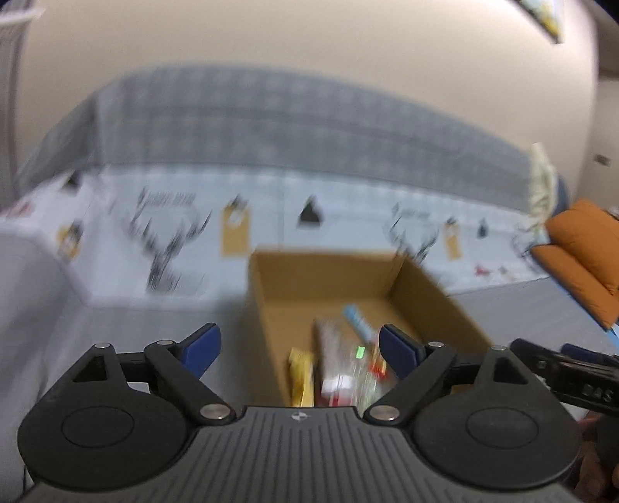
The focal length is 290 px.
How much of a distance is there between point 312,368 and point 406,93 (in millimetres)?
863

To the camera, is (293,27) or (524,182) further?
(524,182)

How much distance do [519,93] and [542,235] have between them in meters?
0.659

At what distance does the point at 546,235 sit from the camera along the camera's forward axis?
100.5 cm

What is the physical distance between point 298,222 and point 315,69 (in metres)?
0.467

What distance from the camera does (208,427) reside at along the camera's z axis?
55 millimetres

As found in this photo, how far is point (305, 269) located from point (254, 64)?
1.981 ft

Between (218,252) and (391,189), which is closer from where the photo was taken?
(218,252)

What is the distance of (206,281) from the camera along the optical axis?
0.536 m

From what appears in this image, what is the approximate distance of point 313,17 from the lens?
0.623 meters

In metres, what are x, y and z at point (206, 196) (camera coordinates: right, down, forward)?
(-0.207, -0.135, 0.590)

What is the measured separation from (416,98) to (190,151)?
72.4 cm

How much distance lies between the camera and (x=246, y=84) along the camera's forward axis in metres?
0.569

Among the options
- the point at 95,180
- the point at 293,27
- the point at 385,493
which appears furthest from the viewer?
the point at 293,27

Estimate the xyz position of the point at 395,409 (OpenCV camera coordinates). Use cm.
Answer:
(2.3, 3.7, 6.2)

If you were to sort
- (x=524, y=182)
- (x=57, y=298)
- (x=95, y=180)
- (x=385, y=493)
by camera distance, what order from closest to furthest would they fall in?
(x=385, y=493) < (x=57, y=298) < (x=95, y=180) < (x=524, y=182)

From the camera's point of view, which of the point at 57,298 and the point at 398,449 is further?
the point at 57,298

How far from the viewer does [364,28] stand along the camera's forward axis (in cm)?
66.1

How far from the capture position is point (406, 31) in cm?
68.0

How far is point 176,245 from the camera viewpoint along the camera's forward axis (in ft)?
1.833

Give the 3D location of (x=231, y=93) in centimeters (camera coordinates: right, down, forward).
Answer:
(-16.0, -37.6, 56.6)

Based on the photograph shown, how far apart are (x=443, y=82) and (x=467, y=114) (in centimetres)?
16.0

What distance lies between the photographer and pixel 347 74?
28.53 inches
